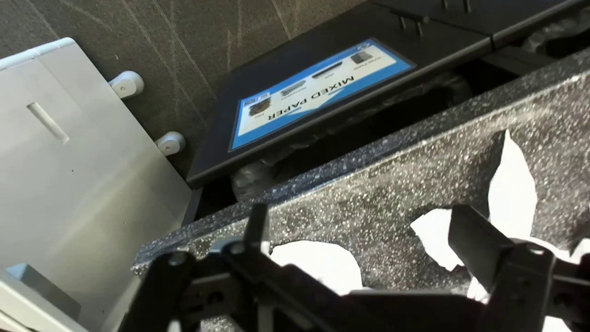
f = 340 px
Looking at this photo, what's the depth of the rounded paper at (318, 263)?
Its depth is about 341 mm.
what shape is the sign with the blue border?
a rectangle
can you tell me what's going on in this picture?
a black gripper is over a dark speckled countertop with torn bits of white paper on it, next to a black bin labeled mixed paper and a light grey bin on wheels.
